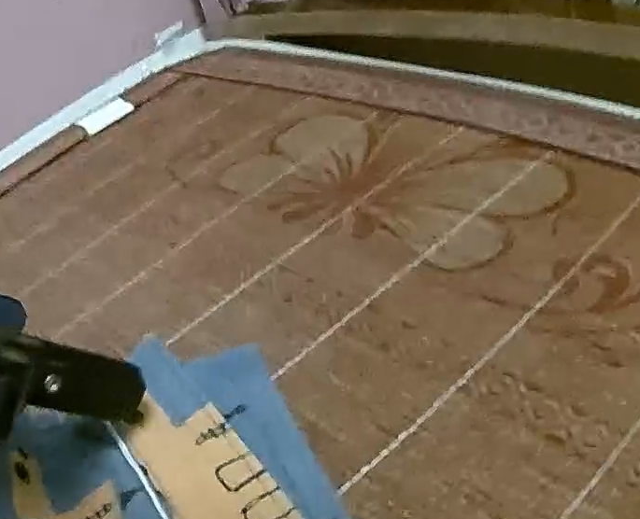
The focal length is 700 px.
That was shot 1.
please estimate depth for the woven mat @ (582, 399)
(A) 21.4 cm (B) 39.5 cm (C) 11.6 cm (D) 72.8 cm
A
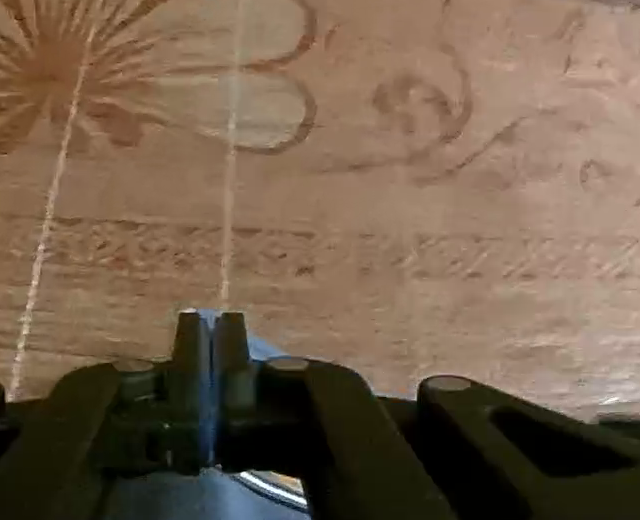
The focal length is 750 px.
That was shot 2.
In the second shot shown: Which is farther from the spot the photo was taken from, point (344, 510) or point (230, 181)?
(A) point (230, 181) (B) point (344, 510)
A
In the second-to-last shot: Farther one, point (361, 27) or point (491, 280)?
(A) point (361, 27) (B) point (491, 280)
A
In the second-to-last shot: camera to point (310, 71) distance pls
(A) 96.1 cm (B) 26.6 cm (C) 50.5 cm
C
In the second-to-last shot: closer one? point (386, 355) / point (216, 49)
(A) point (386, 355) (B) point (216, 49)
A
